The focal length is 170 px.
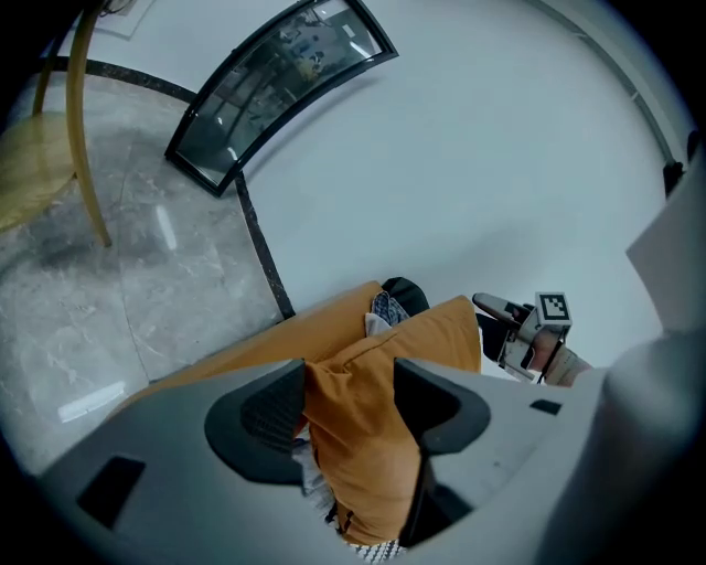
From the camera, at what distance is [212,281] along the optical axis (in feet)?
1.771

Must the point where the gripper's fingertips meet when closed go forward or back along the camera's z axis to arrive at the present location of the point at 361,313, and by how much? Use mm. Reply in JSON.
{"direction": "forward", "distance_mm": 199}

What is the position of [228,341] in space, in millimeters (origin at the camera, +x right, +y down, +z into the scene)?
(-451, 228, 513)

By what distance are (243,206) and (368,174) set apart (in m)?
0.698

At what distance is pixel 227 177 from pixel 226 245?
334mm

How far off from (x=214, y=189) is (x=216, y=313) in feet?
2.005

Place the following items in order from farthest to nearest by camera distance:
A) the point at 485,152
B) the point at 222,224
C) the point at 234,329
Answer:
the point at 222,224 → the point at 234,329 → the point at 485,152

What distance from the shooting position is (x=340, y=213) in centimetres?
59.9

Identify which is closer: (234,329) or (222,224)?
(234,329)

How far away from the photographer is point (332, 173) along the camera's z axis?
0.585m

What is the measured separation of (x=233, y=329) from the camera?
0.545 meters

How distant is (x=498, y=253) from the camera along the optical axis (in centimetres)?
43.2

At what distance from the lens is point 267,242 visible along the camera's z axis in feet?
2.434

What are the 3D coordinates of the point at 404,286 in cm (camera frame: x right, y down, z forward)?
(16.3, 1.9, 49.7)

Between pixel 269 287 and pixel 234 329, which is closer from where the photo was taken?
pixel 234 329

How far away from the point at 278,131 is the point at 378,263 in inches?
33.17

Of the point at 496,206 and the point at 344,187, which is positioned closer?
the point at 496,206

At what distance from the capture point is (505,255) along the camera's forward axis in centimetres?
42.3

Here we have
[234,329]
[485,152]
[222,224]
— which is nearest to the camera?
[485,152]

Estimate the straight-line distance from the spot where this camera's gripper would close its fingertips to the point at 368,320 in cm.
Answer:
19.4

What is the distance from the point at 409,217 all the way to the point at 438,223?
0.096 meters

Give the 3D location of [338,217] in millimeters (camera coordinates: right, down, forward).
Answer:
(-50, -235, 604)

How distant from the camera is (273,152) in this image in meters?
0.668

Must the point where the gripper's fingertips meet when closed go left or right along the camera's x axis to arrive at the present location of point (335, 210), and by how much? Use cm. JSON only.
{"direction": "left", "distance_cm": 6.6}

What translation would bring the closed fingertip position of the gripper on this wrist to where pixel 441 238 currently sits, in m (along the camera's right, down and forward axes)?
(0.285, -0.187, 0.383)

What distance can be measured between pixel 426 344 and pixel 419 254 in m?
0.438

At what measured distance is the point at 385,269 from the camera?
57.1 cm
